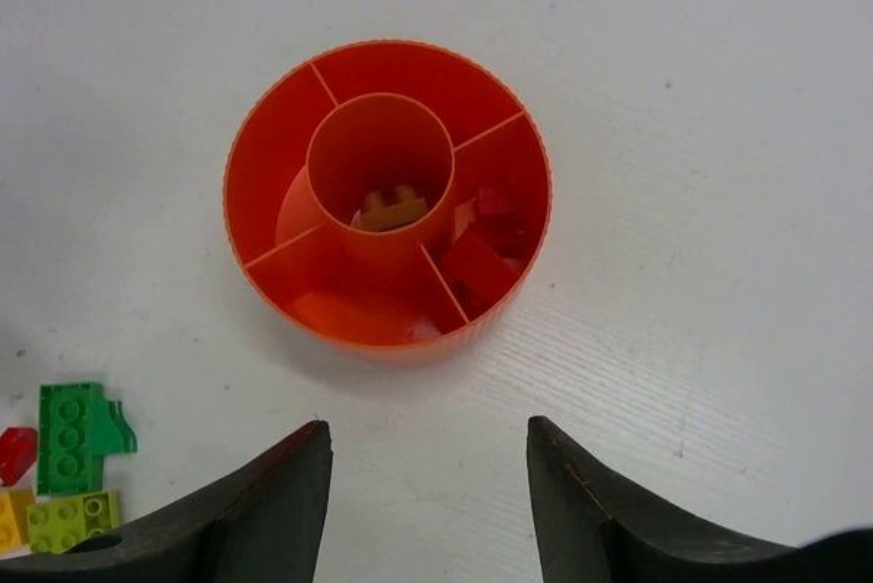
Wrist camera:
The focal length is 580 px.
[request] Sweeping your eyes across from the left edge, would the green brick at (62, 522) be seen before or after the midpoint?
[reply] Before
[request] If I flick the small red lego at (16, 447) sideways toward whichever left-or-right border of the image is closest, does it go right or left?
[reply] Left
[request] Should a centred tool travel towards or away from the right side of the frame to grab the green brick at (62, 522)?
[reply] Away from
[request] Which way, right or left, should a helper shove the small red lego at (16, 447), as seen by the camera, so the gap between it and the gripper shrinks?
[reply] Right
